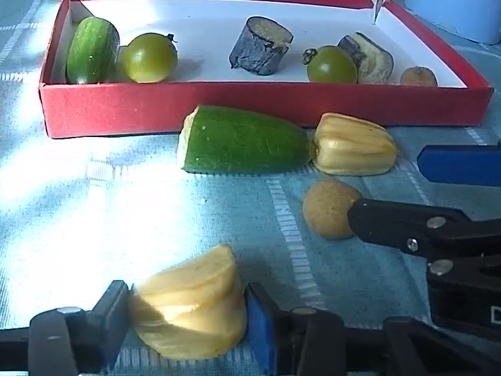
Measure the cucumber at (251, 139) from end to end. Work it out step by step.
Actual span ≈ 6.6 cm
Endpoints: (179, 139), (308, 139)
Apparent span = 308 − 179 = 129 px
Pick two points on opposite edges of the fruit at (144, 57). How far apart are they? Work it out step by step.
Actual span ≈ 3.7 cm
Endpoints: (118, 57), (177, 57)
Apparent span = 177 − 118 = 59 px
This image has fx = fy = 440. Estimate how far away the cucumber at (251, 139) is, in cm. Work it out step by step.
Distance = focal length × actual span ÷ apparent span = 440 × 6.6 ÷ 129 = 22.5 cm
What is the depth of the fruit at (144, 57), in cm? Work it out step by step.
Distance = focal length × actual span ÷ apparent span = 440 × 3.7 ÷ 59 = 27.6 cm
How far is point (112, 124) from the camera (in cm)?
24.0
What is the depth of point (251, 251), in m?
0.19
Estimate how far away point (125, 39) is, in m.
0.34
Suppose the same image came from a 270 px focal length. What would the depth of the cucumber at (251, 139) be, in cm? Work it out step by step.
Distance = focal length × actual span ÷ apparent span = 270 × 6.6 ÷ 129 = 13.8 cm
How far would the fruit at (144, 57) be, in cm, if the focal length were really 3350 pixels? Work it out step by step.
Distance = focal length × actual span ÷ apparent span = 3350 × 3.7 ÷ 59 = 210.1 cm
